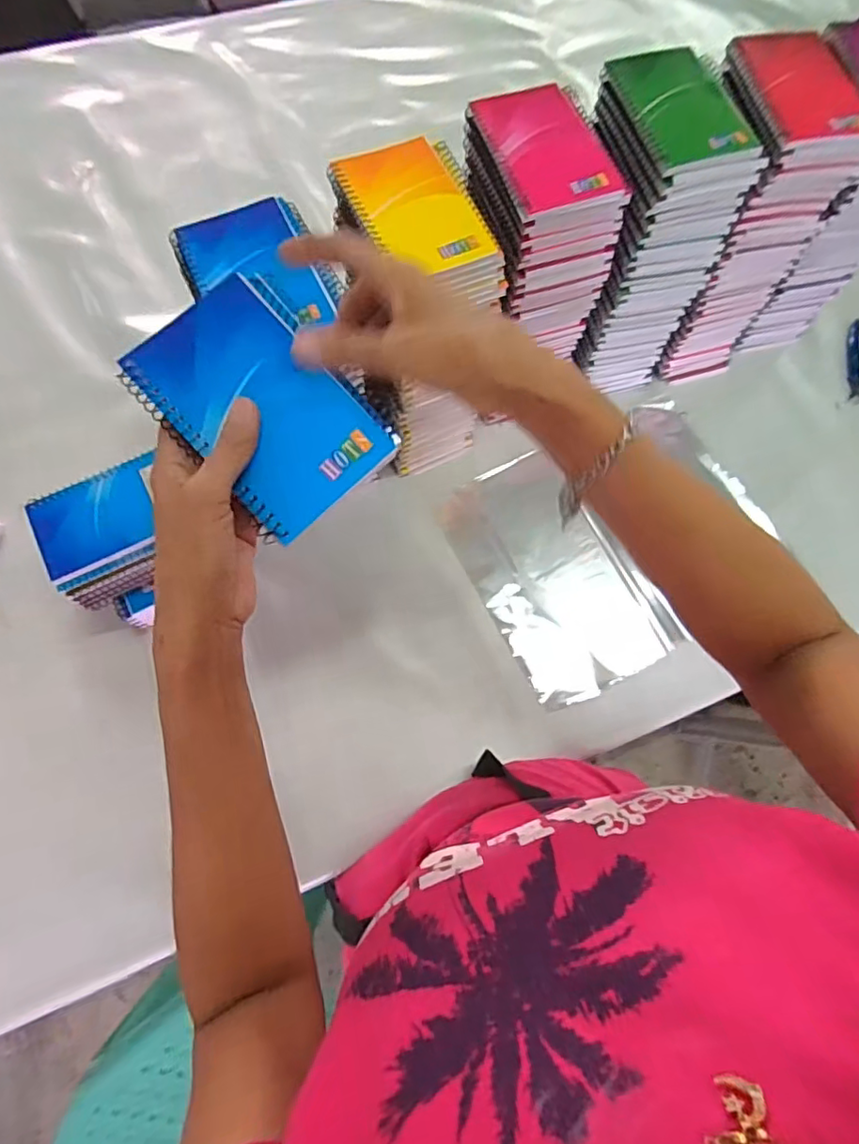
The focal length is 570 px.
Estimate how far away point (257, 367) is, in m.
0.302
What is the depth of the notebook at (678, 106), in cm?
44.9
